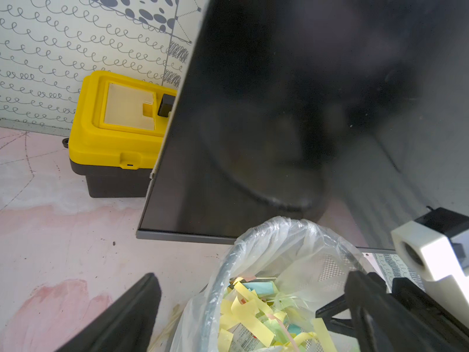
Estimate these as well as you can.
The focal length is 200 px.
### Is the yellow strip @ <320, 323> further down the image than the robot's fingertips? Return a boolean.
True.

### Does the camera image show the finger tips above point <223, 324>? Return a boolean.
True.

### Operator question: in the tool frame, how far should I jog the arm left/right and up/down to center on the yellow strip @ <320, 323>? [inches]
You'd move 2.7in right and 5.4in down.

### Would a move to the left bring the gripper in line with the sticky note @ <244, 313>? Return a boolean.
True

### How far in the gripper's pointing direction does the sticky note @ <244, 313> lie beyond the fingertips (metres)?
0.109m forward.

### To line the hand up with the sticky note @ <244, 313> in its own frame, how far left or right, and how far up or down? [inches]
Shift 0.5in left and 8.6in down.

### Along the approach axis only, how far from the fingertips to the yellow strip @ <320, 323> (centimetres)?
Roughly 5.4cm.

